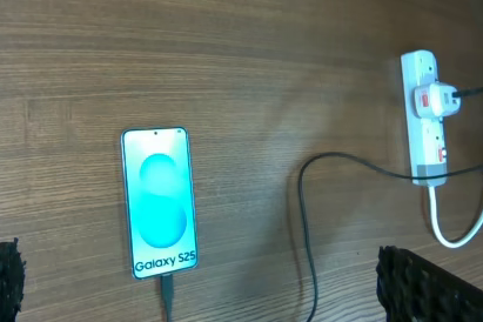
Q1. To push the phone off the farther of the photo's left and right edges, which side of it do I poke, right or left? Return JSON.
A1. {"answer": "left"}

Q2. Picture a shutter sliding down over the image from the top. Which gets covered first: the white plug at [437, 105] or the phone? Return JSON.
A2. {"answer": "the white plug"}

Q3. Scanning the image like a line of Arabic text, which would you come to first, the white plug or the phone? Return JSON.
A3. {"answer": "the white plug"}

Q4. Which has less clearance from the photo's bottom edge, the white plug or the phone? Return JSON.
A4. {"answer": "the phone"}

